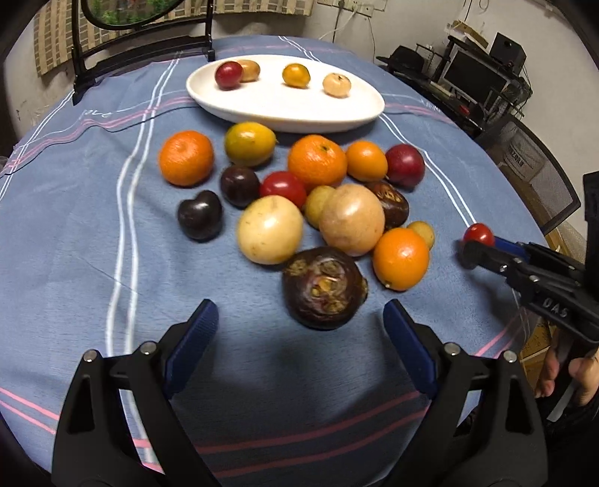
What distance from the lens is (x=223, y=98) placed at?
0.783 feet

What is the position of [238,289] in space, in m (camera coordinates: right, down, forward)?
(-0.034, 0.029, 0.124)

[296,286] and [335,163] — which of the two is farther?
[335,163]

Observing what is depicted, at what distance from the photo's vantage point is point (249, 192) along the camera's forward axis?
5.80 inches

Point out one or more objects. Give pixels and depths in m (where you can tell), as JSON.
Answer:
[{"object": "monitor", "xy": [471, 77]}, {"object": "dark mangosteen", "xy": [323, 287], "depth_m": 0.113}, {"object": "mesh chair", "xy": [538, 176]}, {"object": "white oval plate", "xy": [262, 107]}]

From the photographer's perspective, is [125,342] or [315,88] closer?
[125,342]

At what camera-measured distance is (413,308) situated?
0.438ft

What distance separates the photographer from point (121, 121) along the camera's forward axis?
207 millimetres

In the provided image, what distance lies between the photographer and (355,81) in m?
0.292

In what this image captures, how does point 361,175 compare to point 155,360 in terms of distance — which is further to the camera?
point 361,175

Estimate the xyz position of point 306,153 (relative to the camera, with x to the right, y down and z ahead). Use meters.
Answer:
(0.005, -0.059, 0.154)

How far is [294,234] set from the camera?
0.398 feet

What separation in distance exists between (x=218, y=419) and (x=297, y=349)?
0.187 ft

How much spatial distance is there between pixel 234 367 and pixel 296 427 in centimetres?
4.4

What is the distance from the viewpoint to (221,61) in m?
0.261

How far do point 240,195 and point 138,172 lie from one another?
0.328 ft

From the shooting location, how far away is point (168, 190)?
0.154 meters

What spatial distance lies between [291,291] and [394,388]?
0.083 metres
